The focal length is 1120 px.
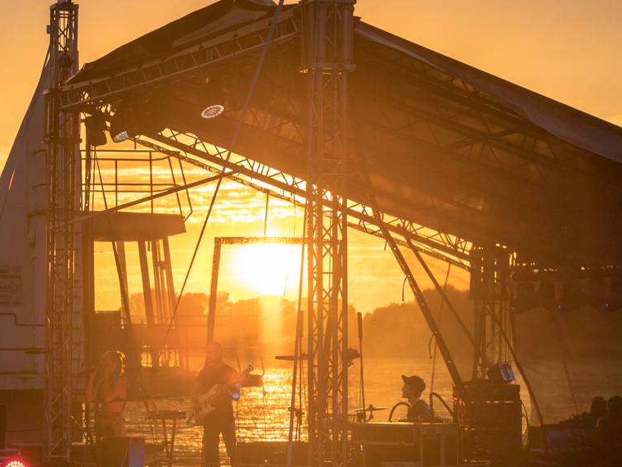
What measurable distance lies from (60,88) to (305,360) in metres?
6.87

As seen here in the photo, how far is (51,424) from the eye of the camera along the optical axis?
666 inches

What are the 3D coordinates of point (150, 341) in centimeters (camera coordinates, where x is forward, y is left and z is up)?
(3155, 458, -306)

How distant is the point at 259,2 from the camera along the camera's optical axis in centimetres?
1328

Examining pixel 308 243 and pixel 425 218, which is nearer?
pixel 308 243

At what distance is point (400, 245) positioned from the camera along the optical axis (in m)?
23.3

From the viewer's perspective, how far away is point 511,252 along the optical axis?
73.1ft

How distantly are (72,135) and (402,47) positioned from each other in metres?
6.34

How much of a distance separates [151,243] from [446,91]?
60.5ft

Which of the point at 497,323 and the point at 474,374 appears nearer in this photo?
the point at 474,374

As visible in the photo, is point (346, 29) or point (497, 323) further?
point (497, 323)

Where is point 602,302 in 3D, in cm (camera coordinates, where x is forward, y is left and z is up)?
(1912, -490, -117)

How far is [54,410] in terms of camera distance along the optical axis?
1695 cm

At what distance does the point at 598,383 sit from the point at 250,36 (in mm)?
9085

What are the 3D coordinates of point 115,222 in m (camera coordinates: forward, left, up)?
(26.72, 4.70, 0.27)

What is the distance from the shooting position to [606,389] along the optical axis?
18.8 m

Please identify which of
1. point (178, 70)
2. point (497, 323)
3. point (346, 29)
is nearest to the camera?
point (346, 29)

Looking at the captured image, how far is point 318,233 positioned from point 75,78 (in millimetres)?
5929

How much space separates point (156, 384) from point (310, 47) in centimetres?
1810

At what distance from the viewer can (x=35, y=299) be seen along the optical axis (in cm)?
1964

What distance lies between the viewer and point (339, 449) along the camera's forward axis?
11901 mm

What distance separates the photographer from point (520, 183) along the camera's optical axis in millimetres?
17307

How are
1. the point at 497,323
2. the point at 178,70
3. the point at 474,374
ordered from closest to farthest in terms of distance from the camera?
the point at 178,70 < the point at 474,374 < the point at 497,323
